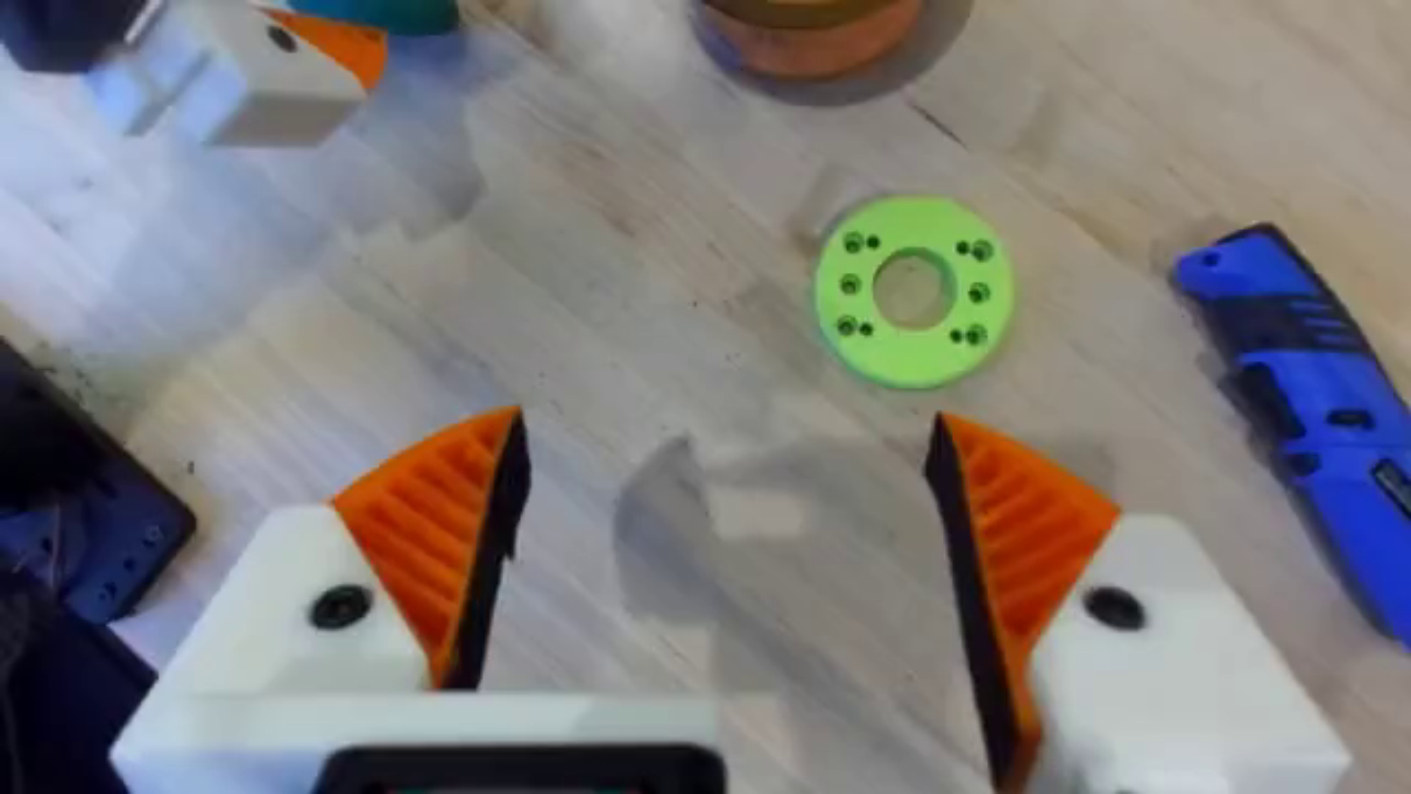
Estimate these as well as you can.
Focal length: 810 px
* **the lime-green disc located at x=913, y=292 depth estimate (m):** 0.381
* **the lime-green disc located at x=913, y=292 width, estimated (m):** 0.089
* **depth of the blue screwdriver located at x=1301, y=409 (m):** 0.338
